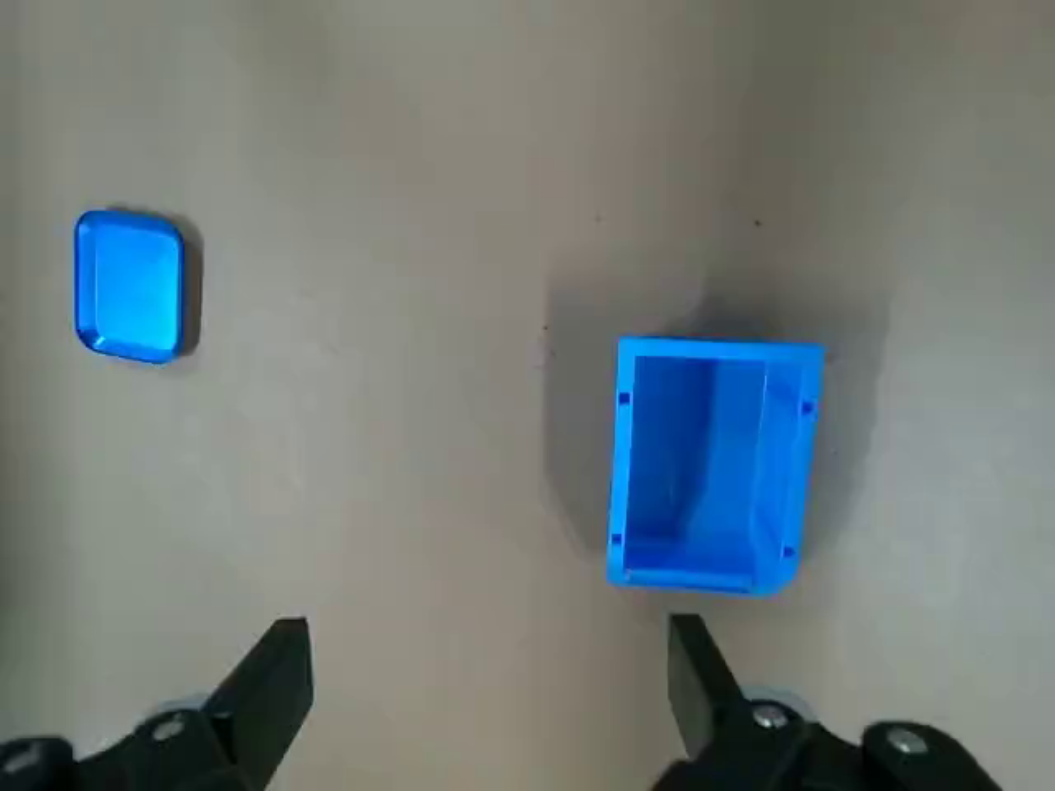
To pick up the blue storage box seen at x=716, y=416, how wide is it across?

Around 11.1 centimetres, I'd say.

